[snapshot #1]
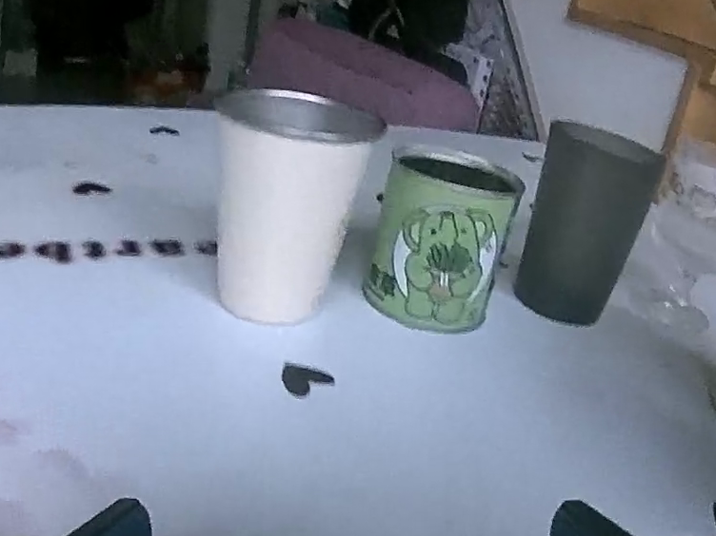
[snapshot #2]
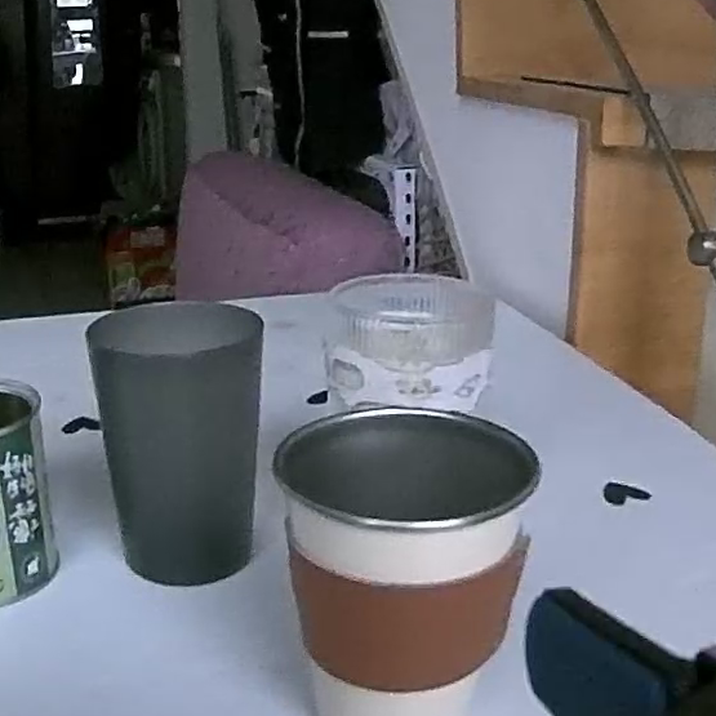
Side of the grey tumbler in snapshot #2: left.
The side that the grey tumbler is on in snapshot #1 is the right.
